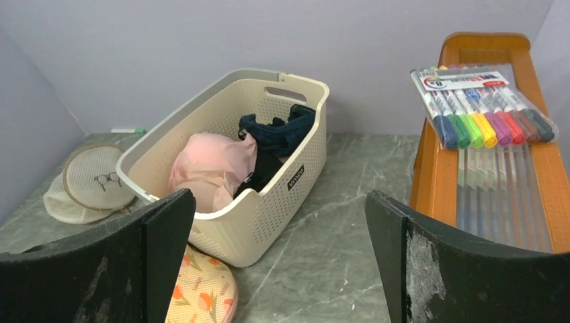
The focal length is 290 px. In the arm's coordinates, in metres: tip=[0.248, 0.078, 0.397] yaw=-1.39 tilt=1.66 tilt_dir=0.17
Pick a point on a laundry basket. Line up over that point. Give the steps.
Laundry basket: at (234, 233)
Where the gripper would land: below the image
Gap right in the image ≈ -0.117 m
Gap up in the image ≈ 0.144 m
Image right, in the arm's axes = (cos(yaw), sin(yaw)) = (cos(-1.39), sin(-1.39)) = (0.180, -0.984)
Image up, in the arm's axes = (-sin(yaw), cos(yaw)) = (0.984, 0.180)
Move = gap right * image right + gap up * image up = -0.117 * (0.180, -0.984) + 0.144 * (0.984, 0.180) = (0.121, 0.141) m
Target = tip + move = (0.248, 0.078) + (0.121, 0.141) = (0.369, 0.219) m
Distance to move = sqrt(0.121^2 + 0.141^2) = 0.186 m
Lined up to begin with (within 0.02 m)? 0.186 >= 0.02, so no
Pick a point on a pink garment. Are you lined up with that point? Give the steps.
Pink garment: at (214, 163)
Where the gripper would land: below the image
Gap right in the image ≈ -0.182 m
Gap up in the image ≈ 0.309 m
Image right, in the arm's axes = (cos(yaw), sin(yaw)) = (cos(-1.39), sin(-1.39)) = (0.180, -0.984)
Image up, in the arm's axes = (-sin(yaw), cos(yaw)) = (0.984, 0.180)
Move = gap right * image right + gap up * image up = -0.182 * (0.180, -0.984) + 0.309 * (0.984, 0.180) = (0.271, 0.235) m
Target = tip + move = (0.248, 0.078) + (0.271, 0.235) = (0.519, 0.313) m
Distance to move = sqrt(0.271^2 + 0.235^2) = 0.359 m
Lined up (within 0.02 m)? 0.359 >= 0.02, so no
